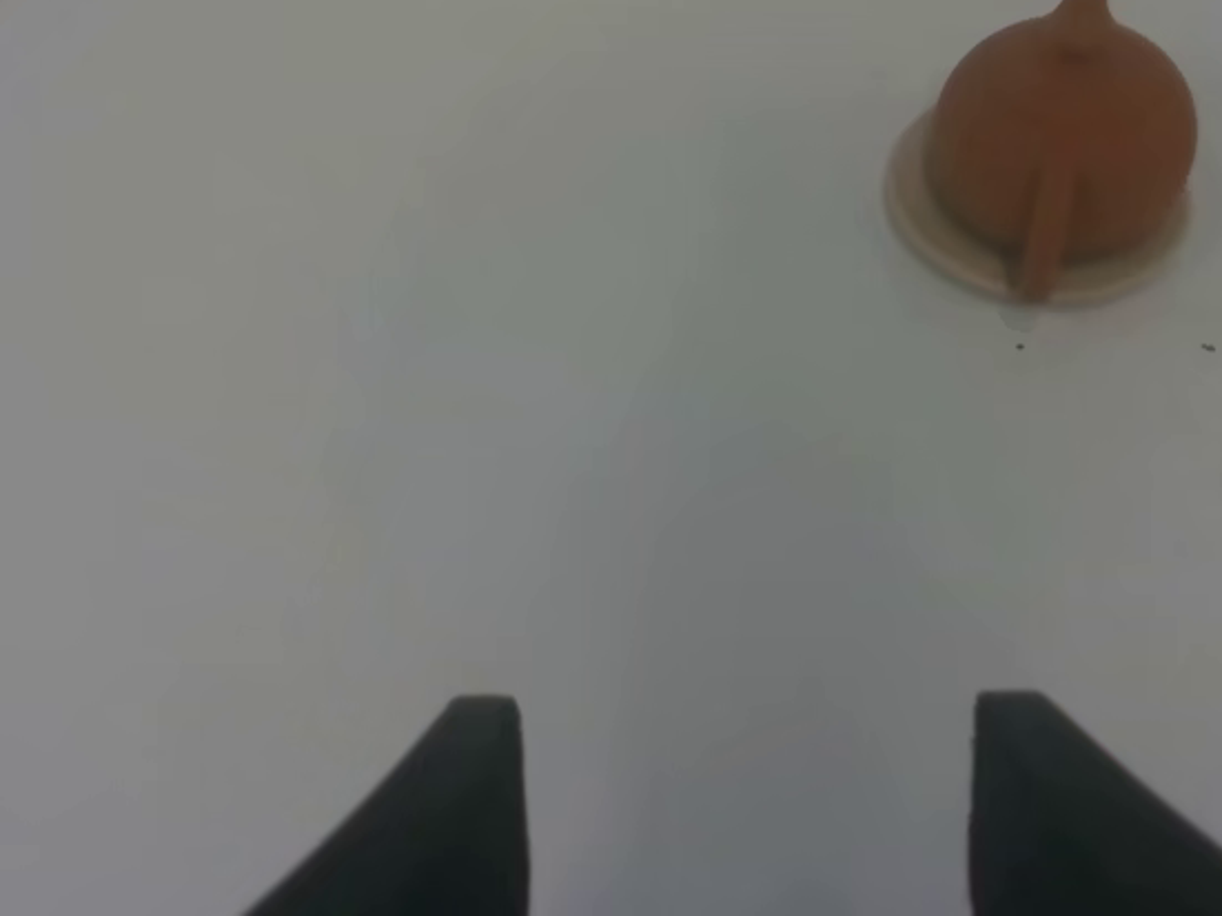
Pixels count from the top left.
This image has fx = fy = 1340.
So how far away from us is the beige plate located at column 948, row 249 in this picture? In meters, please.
0.455 meters from the camera.
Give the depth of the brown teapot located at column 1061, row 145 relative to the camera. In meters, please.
Estimated at 0.438 meters.
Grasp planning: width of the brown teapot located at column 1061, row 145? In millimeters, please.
About 87 millimeters.
